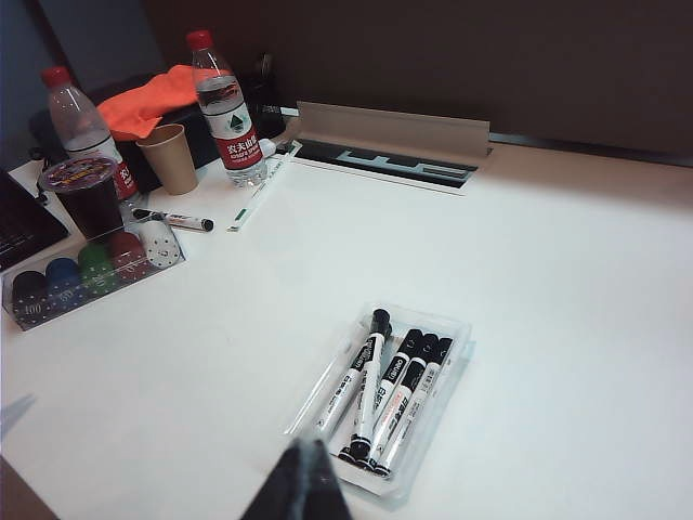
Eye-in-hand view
1. How far is the spot at pixel (x=10, y=107) located from the spot at pixel (x=75, y=410)? (Unit: cm)
165.4 cm.
2. How far is the spot at pixel (x=183, y=144) located from the spot at pixel (x=327, y=432)? (Unit: cm)
54.9 cm.
3. How far is the spot at pixel (x=347, y=334) located from the spot at pixel (x=563, y=261)? (Unit: cm)
24.7 cm.
4. Give me the range from the camera to the spot at pixel (x=563, y=261). (Unit: cm)
53.4 cm.
5. i need the depth for the spot at pixel (x=75, y=410)
(Unit: cm)
48.1 cm.
